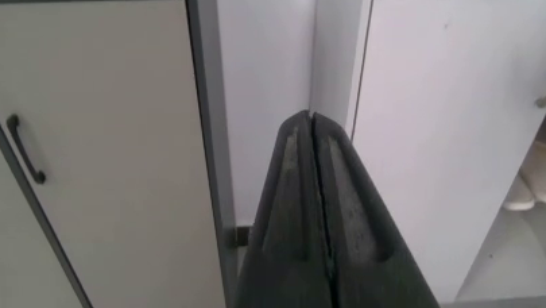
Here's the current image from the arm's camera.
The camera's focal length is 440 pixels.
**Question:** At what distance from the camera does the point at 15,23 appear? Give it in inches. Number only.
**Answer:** 17.5

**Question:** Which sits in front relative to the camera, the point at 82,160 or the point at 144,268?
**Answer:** point at 82,160

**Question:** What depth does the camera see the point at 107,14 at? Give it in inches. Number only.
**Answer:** 17.3

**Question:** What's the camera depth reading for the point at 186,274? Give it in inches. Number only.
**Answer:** 29.6

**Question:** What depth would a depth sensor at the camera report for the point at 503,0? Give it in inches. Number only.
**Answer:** 17.9

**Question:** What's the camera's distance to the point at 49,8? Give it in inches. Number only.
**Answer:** 17.1

